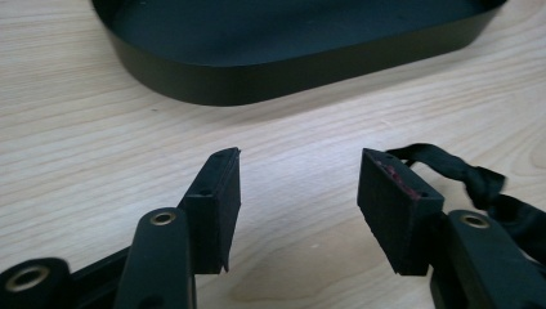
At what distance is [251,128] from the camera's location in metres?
0.15

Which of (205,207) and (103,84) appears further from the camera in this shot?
(103,84)

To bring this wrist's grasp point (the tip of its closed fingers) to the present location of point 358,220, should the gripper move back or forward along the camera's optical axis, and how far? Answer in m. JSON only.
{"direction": "forward", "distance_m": 0.018}

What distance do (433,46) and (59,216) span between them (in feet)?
0.76

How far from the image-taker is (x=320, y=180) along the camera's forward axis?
140 millimetres

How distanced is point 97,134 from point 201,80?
62 mm

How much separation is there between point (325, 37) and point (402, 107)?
0.235ft

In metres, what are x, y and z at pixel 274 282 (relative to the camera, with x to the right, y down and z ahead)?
(0.001, 0.053, 0.115)

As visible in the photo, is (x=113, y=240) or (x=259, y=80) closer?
(x=113, y=240)

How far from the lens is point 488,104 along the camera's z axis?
175 mm

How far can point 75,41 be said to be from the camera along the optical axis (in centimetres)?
17.7

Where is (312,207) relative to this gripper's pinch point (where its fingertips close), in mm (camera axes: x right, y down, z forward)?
(8, 19, 20)

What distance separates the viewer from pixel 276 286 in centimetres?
11.4

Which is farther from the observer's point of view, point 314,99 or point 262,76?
point 314,99

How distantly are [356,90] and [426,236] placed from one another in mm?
121

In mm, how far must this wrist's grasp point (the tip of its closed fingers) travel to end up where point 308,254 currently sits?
38

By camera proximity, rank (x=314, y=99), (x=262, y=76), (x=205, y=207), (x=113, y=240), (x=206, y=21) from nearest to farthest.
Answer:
(x=205, y=207)
(x=113, y=240)
(x=262, y=76)
(x=314, y=99)
(x=206, y=21)

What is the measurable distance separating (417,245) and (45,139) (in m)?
0.17

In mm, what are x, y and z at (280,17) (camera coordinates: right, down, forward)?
(6, -99, 201)

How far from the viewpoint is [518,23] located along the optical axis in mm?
224

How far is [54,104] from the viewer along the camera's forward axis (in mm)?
151

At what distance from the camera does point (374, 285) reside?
4.60 inches

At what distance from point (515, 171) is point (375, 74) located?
0.313 ft

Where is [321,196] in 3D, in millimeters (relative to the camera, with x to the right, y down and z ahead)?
(24, 21, 136)

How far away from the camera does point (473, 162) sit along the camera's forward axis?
152mm

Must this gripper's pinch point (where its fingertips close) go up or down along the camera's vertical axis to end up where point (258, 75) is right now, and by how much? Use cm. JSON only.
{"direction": "up", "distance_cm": 4.7}

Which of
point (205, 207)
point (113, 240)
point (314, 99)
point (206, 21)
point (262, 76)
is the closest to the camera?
point (205, 207)
